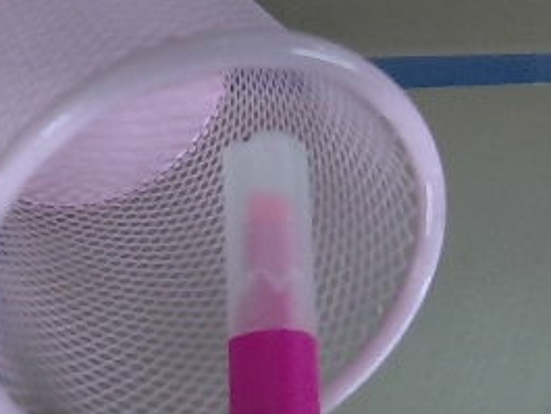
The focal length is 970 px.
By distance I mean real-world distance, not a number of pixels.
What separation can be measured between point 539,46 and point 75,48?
182 mm

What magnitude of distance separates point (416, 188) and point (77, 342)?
0.265 feet

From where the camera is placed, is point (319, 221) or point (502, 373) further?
point (502, 373)

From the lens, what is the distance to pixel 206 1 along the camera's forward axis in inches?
6.85

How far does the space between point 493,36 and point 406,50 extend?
0.029 metres

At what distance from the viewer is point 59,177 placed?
0.248m

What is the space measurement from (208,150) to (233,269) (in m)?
0.094

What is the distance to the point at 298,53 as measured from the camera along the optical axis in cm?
15.0

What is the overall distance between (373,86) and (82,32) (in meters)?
0.049

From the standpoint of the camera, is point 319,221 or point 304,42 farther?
point 319,221

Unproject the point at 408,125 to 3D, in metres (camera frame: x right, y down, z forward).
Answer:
(0.022, -0.014, 0.166)

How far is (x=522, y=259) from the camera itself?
347 millimetres

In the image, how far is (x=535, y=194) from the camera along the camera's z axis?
33.3cm

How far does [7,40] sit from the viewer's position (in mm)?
173

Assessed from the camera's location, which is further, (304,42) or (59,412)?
(59,412)

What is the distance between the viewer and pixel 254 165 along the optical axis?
17.3 centimetres

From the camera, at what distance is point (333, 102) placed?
19.1 cm

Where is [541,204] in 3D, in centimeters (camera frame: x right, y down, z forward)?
(9.0, 0.0, 33.6)

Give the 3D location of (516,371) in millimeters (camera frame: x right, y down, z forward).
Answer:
(93, 64, 381)

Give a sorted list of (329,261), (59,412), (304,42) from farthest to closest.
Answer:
(329,261) > (59,412) > (304,42)

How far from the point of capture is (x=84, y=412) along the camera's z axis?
0.186 metres

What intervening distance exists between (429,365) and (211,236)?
0.150 m

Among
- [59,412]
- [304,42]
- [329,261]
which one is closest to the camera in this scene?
[304,42]
